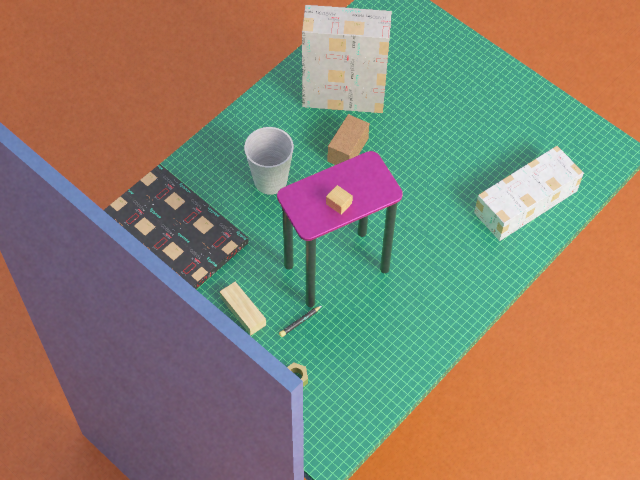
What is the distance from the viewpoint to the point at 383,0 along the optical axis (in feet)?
8.164

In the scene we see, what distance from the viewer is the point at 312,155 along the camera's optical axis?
2.293m

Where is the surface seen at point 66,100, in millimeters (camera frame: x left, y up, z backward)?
(695, 382, -3296)

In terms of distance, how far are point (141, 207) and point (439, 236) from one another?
21.62 inches

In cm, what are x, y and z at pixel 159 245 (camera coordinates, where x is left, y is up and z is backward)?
(28.9, -1.0, -216.6)

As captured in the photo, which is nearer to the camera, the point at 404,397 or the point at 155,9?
the point at 404,397

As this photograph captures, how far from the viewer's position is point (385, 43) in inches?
85.11

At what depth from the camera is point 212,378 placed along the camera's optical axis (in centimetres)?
162.0

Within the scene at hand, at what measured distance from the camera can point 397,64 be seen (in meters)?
2.405

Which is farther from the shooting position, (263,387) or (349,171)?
(349,171)

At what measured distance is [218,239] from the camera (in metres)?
2.173

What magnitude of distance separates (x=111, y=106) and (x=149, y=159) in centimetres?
20.9

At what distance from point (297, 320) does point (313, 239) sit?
235 millimetres

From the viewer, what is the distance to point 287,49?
3.392m

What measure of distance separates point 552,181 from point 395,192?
0.382 meters

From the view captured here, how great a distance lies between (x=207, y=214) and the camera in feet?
7.216

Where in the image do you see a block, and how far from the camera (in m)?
[243,308], 2.099 m
